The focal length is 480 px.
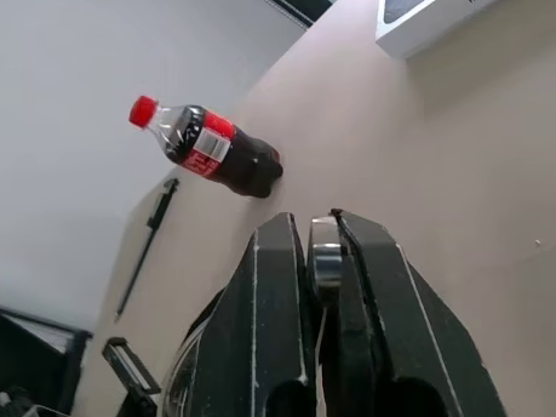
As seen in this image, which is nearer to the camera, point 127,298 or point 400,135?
point 400,135

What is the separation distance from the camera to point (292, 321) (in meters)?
0.063

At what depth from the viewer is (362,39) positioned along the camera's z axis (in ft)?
1.417

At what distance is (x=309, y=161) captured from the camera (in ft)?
1.409

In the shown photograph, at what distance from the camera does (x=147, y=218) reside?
2.588 feet

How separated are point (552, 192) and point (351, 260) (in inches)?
7.72

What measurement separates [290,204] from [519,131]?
213mm

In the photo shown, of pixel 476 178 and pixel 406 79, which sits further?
pixel 406 79

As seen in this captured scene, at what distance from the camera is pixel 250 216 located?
1.593 ft

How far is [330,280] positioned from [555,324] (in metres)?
0.180

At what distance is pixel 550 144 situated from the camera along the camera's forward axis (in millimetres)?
241

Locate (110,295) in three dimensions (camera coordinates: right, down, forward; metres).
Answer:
(-0.279, 0.145, 0.789)

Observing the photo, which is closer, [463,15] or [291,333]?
[291,333]

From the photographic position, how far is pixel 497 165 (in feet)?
0.857

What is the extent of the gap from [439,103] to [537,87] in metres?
0.067

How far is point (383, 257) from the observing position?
75 mm

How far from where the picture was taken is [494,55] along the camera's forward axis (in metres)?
0.294

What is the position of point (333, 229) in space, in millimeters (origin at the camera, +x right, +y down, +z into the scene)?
(9, 4, 80)

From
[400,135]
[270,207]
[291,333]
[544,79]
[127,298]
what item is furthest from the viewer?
[127,298]

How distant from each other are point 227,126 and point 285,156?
68 millimetres

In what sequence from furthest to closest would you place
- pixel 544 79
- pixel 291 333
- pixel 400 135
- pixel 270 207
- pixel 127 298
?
pixel 127 298 → pixel 270 207 → pixel 400 135 → pixel 544 79 → pixel 291 333

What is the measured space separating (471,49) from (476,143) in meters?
0.075

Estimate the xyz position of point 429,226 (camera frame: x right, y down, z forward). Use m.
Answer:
(0.090, 0.010, 0.284)
